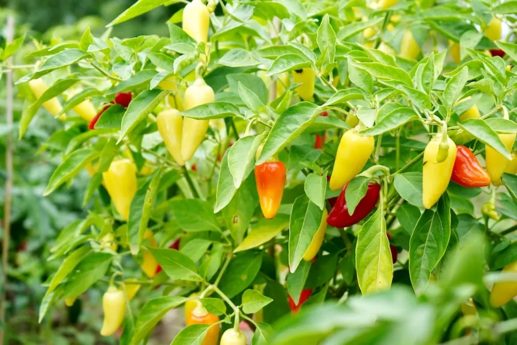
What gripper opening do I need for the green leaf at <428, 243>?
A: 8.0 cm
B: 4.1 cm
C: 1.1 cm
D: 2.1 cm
B: 4.1 cm
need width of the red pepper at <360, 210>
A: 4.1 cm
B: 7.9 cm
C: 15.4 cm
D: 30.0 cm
A: 4.1 cm
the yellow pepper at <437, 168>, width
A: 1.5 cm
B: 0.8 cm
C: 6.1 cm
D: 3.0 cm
D: 3.0 cm
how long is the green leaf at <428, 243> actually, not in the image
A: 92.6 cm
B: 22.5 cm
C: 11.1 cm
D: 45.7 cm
C: 11.1 cm
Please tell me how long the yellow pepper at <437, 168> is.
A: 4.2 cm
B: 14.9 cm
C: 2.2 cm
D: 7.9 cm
D: 7.9 cm
